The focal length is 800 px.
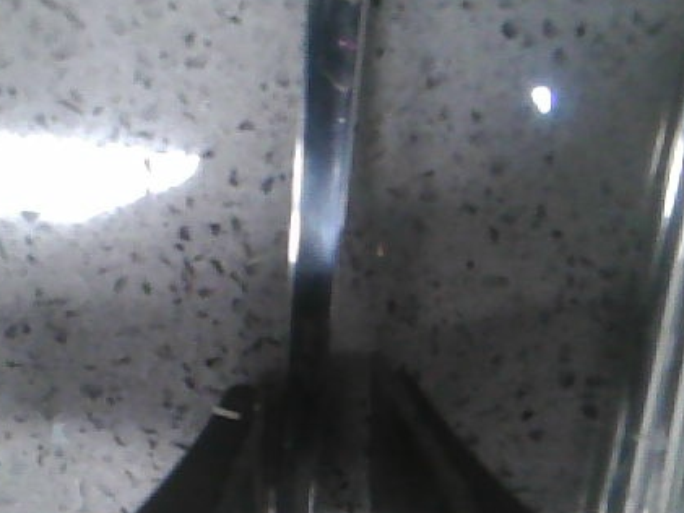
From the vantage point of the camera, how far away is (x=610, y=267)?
124mm

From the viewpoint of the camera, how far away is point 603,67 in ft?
0.374

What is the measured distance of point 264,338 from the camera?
4.88 inches

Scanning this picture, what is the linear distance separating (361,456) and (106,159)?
0.203ft

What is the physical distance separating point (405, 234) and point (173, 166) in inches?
1.40

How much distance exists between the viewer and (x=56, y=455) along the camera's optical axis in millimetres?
127

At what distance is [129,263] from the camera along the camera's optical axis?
0.388ft

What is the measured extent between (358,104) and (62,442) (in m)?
0.070

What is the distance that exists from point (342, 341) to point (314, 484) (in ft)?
0.082

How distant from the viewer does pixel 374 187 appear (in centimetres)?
11.7

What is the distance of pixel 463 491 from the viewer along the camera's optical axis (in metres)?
0.084

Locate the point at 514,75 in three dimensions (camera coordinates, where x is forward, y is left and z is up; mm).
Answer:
(113, -24, 26)

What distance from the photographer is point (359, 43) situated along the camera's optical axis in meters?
0.108

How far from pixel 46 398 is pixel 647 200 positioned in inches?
3.77

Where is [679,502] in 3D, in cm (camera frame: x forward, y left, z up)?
(13.8, -5.6, -4.1)

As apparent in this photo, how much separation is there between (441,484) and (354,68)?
0.056 m

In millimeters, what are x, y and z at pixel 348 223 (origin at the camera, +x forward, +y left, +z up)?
(118, -1, 5)

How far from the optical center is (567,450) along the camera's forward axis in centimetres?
13.3
